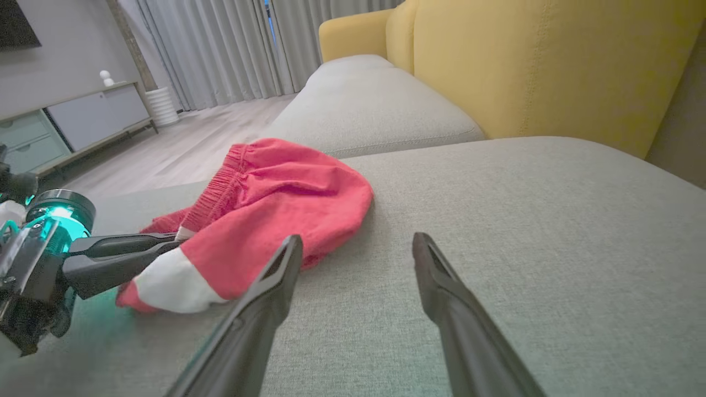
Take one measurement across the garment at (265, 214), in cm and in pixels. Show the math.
True size ~ 18.7 cm
Edges: (164, 309), (329, 156)
Apparent size = sqrt((329 - 164)**2 + (309 - 156)**2) = 225 px
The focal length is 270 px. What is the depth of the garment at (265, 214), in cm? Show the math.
Depth = focal length * true size / apparent size = 270 * 18.7 / 225 = 22.4 cm
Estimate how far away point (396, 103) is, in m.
0.719
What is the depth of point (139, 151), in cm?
221.0
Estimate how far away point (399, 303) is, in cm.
18.5
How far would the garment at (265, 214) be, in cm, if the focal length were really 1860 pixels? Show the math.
Depth = focal length * true size / apparent size = 1860 * 18.7 / 225 = 154.6 cm
